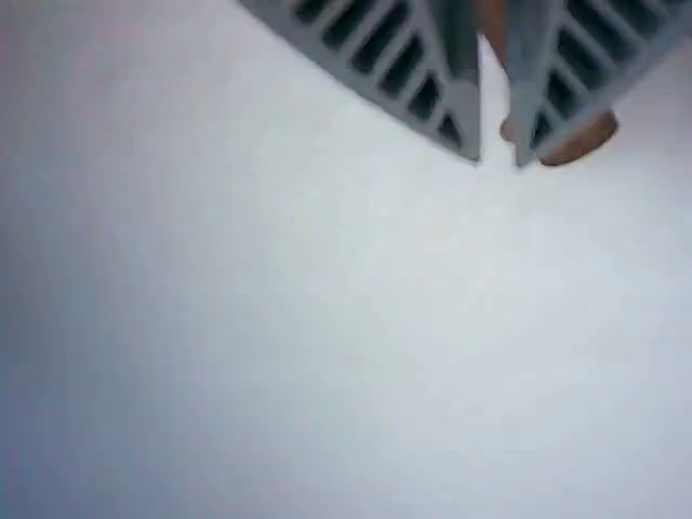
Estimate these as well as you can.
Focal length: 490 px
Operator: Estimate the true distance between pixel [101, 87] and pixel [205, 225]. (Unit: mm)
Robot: 82 millimetres
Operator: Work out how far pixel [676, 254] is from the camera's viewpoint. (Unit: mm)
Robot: 222 millimetres
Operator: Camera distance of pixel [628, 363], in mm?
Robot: 195 millimetres
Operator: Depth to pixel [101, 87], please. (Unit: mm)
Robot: 214 millimetres
